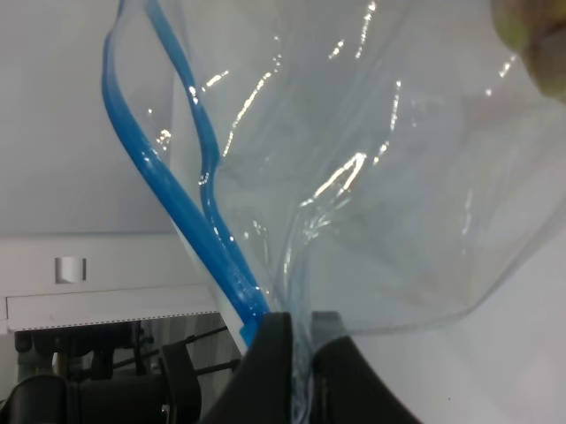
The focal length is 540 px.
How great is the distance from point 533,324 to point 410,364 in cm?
7.9

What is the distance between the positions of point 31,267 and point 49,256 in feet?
0.124

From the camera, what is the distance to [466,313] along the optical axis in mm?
239

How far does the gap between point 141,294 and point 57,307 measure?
0.523 feet

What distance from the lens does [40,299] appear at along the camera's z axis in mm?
1057

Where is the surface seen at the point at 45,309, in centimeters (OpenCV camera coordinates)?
(-46.7, 18.9, 106.2)

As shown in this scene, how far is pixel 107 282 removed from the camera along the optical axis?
108.3cm

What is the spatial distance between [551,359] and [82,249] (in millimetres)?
948

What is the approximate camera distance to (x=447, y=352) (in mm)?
244

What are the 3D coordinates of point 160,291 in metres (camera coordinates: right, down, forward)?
(-0.258, 0.163, 1.123)

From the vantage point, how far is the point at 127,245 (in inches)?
40.52

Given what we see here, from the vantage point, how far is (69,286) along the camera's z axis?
3.487 ft

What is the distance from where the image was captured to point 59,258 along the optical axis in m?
1.015

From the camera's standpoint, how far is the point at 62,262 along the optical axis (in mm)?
1028

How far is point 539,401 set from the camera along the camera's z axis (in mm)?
86

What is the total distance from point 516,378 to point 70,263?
1.046 m

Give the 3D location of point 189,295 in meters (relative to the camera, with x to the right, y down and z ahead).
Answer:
(-0.201, 0.175, 1.138)
